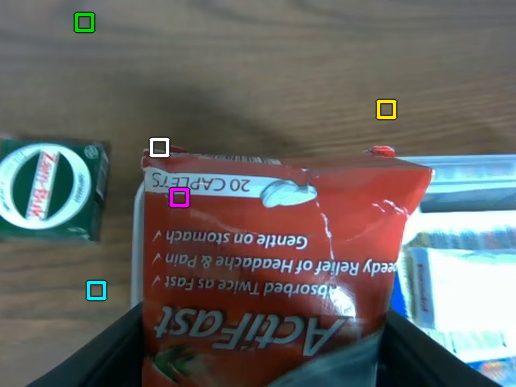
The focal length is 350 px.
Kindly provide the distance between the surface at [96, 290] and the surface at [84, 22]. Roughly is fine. Approx. 218mm
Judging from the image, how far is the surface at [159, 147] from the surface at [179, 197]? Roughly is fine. Approx. 205mm
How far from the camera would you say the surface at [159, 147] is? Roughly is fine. Approx. 264mm
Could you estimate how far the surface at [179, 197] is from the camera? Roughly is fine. Approx. 71mm
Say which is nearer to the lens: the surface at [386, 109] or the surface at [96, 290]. The surface at [96, 290]
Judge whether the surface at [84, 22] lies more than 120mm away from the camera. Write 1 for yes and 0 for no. 1
